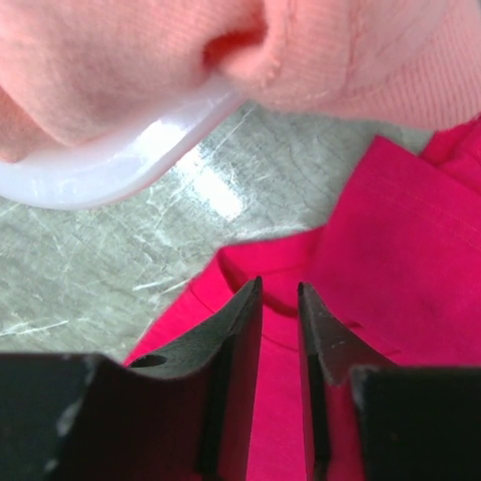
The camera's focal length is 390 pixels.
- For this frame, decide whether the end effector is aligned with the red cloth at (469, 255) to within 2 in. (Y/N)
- N
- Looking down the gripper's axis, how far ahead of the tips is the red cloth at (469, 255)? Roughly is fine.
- 3 cm
